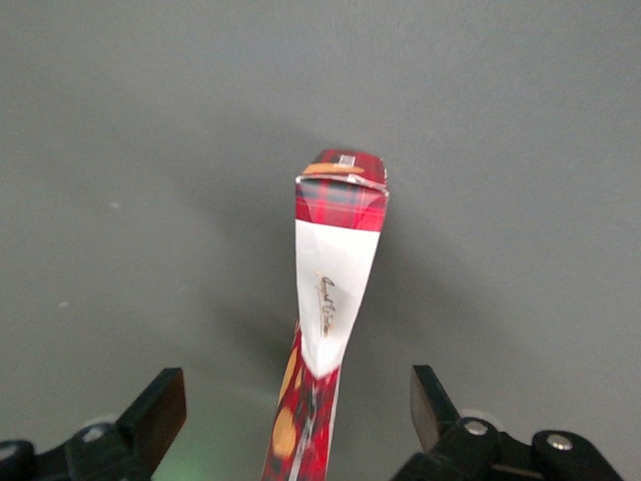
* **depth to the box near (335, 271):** 17.4 cm.
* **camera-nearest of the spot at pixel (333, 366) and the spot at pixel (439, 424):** The spot at pixel (439, 424).
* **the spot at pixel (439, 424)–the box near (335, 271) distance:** 7.9 cm.
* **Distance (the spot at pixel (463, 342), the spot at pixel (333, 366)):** 14.5 cm.
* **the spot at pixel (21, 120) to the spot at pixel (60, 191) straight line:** 5.7 cm.
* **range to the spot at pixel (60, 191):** 30.5 cm.
